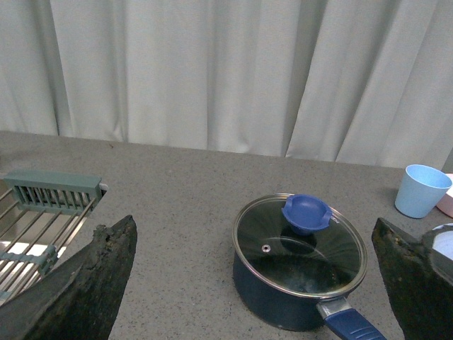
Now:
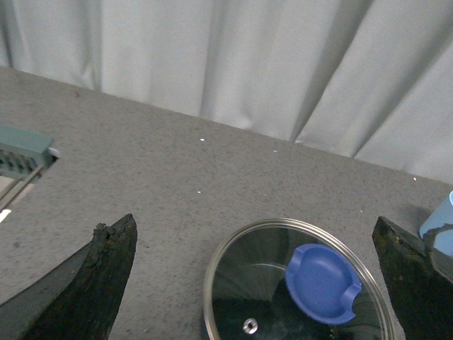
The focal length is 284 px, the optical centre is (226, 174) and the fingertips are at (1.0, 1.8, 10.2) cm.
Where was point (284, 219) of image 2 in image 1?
[280, 194]
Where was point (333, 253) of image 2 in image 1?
[311, 198]
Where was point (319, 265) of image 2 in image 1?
[304, 206]
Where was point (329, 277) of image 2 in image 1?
[311, 211]
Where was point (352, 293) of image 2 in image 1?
[327, 216]
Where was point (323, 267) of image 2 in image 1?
[307, 206]
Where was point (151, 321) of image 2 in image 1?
[198, 281]
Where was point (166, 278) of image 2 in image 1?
[203, 255]
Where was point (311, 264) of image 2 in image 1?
[299, 205]
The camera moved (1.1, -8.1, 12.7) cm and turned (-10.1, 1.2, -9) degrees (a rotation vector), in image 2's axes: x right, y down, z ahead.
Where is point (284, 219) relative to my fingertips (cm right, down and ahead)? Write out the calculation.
Match in image 1: (280, 194)
Lens distortion: small
Corrected for the turn = (280, 194) rotated by (10.1, -1.2, 9) degrees = (274, 152)
Shift in y = 152 − 219 = -67 px
Pixels from centre = 152 − 174 = -22 px
Depth = (focal length × move down − pixels from centre × move ahead) / shift = (284 × (-8.1) − (-22) × 12.7) / (-67) = (-2300.4 − (-279.4)) / (-67) = -2021 / (-67) = 30.2 cm
Right of the camera = (x − centre x) × depth / focal length = (284 − 226) × 30.2 / 284 = 6.2 cm
Down from the camera = (y − centre y) × depth / focal length = (219 − 174) × 30.2 / 284 = 4.8 cm
Offset = (right, down, depth) − fingertips = (6.2, 4.8, 30.2) − (1.0, 1.8, 10.2) = (5.2, 3.0, 20.0) cm
If I closed now, would that point be between the fingertips? no
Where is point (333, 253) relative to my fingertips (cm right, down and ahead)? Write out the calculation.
Match in image 1: (311, 198)
Lens distortion: small
Corrected for the turn = (311, 198) rotated by (10.1, -1.2, 9) degrees = (303, 160)
Shift in y = 160 − 253 = -93 px
Pixels from centre = 160 − 174 = -14 px
Depth = (focal length × move down − pixels from centre × move ahead) / shift = (284 × (-8.1) − (-14) × 12.7) / (-93) = (-2300.4 − (-177.8)) / (-93) = -2122.6 / (-93) = 22.8 cm
Right of the camera = (x − centre x) × depth / focal length = (333 − 226) × 22.8 / 284 = 8.6 cm
Down from the camera = (y − centre y) × depth / focal length = (253 − 174) × 22.8 / 284 = 6.3 cm
Offset = (right, down, depth) − fingertips = (8.6, 6.3, 22.8) − (1.0, 1.8, 10.2) = (7.6, 4.5, 12.6) cm
If I closed now, would that point be between the fingertips? no
